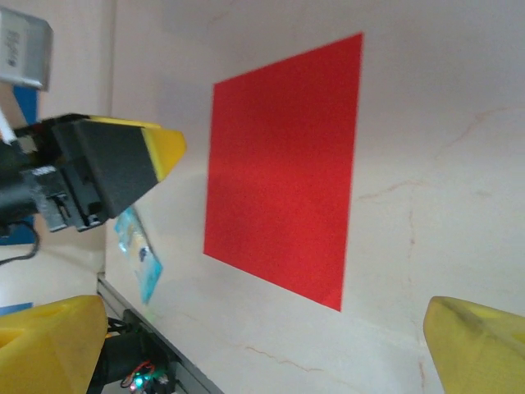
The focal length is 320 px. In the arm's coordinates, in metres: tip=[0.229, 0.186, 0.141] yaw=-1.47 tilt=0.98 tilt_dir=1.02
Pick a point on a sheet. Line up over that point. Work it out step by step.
Sheet: pixel (283, 164)
Where the gripper would land: (444, 267)
Offset right in the image ≈ -0.126 m
Offset up in the image ≈ 0.072 m
Image right, in the arm's axes = (cos(yaw), sin(yaw)) = (cos(-1.47), sin(-1.47)) = (0.101, -0.995)
Image up, in the arm's axes = (-sin(yaw), cos(yaw)) = (0.995, 0.101)
Move = offset right × image right + offset up × image up = -0.126 × (0.101, -0.995) + 0.072 × (0.995, 0.101) = (0.059, 0.133) m
Target = tip + move = (0.229, 0.186) + (0.059, 0.133) = (0.288, 0.319) m
Length of the move = √(0.059² + 0.133²) = 0.145 m
Already lined up (within 0.02 m)? 0.145 ≥ 0.02, so no
